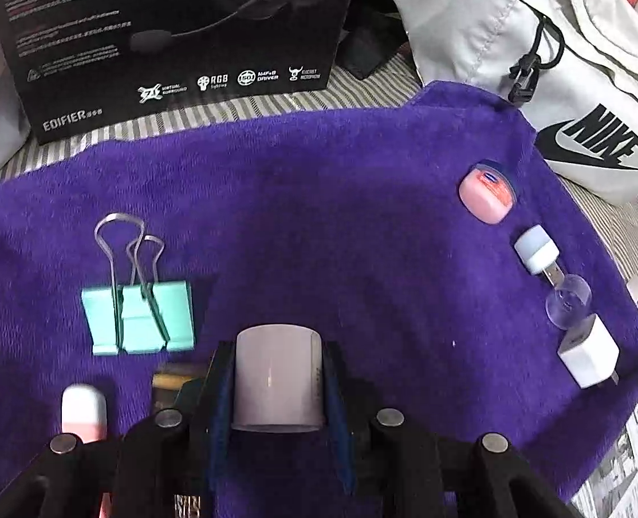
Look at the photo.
When the surface at (382, 253) and the surface at (130, 329) are compared by camera distance, the farther is the surface at (382, 253).
The surface at (180, 143) has a depth from the camera of 0.138 m.
Comparing the surface at (390, 330) and the surface at (323, 79), the smaller distance from the camera belongs to the surface at (390, 330).
The surface at (382, 253) lies at a distance from the surface at (419, 79) of about 0.216 m.
The surface at (419, 79) appears at a camera distance of 0.291 m.
In this image, the depth of the surface at (524, 278) is roughly 0.184 m.
Measured point to point, the surface at (130, 329) and the surface at (323, 79) are 0.212 m apart.
